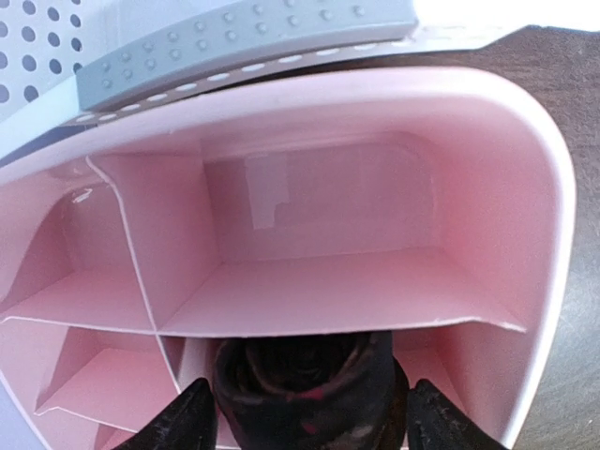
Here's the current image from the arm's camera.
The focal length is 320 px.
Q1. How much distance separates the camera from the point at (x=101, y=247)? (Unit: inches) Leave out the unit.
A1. 6.3

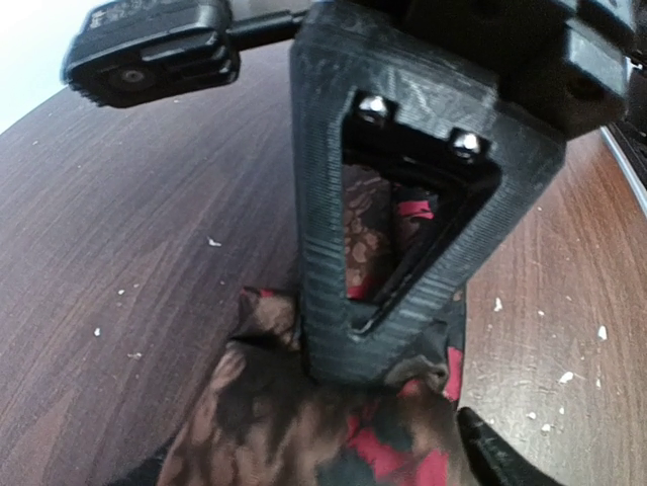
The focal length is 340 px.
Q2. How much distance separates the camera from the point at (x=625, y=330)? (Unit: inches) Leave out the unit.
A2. 4.4

